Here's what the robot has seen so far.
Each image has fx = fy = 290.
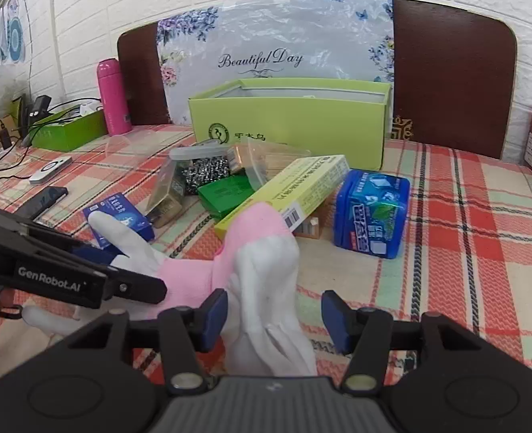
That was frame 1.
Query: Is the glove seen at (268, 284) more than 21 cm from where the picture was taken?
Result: no
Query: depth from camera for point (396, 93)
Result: 42.4 cm
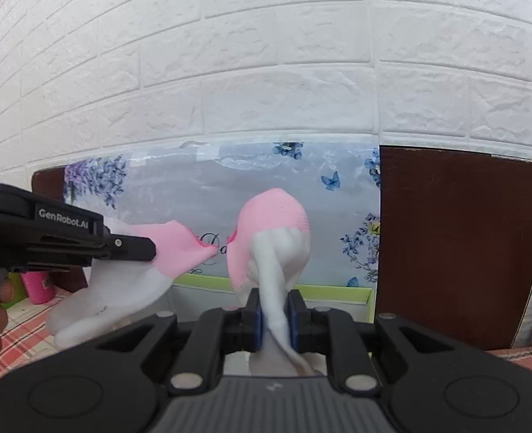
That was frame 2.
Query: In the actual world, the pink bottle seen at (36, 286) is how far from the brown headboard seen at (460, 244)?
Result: 70.7 cm
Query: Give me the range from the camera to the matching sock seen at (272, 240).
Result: 15.1 cm
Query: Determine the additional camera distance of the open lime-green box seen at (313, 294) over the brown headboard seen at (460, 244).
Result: 5.6 cm
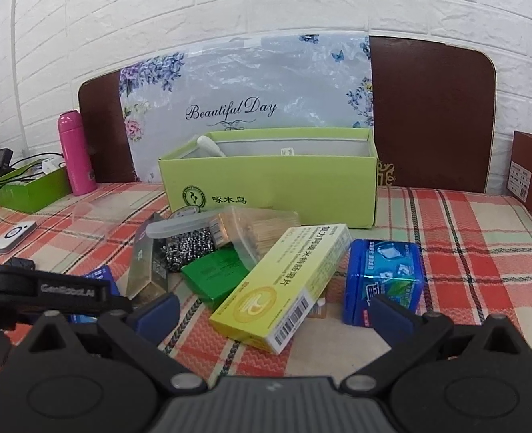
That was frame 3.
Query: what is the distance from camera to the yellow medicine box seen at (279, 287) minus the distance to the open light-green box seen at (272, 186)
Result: -13.9 cm
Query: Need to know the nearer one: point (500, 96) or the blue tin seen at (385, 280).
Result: the blue tin seen at (385, 280)
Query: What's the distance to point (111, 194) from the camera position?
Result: 54.3 cm
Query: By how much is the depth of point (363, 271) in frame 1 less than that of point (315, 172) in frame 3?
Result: 9.6 cm
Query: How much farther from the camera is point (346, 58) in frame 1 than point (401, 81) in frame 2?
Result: 16.5 cm
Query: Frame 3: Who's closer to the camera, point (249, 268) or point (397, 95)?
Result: point (249, 268)
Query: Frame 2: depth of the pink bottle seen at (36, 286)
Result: 45.8 cm
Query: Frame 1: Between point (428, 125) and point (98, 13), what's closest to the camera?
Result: point (428, 125)
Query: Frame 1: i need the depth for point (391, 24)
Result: 36.7 cm
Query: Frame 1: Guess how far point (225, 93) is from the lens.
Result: 48.7 cm
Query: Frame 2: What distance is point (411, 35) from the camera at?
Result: 24.4 cm
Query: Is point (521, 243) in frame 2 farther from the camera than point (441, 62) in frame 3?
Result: no
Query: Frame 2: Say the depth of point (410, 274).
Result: 29.2 cm
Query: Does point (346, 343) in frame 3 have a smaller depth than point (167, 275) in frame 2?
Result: yes
